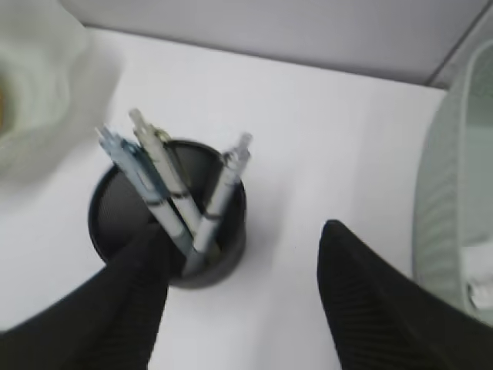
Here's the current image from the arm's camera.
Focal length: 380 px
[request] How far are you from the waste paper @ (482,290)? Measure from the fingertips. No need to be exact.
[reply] 23 cm
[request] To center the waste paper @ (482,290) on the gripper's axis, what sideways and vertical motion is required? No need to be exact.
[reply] 17 cm right / 12 cm down
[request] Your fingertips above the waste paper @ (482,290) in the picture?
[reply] yes
